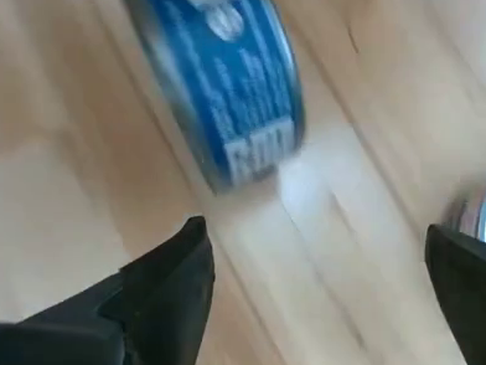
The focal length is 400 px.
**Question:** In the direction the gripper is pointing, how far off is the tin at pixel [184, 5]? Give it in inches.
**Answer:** 1 in forward.

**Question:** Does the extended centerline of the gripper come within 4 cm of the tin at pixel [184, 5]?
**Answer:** nope

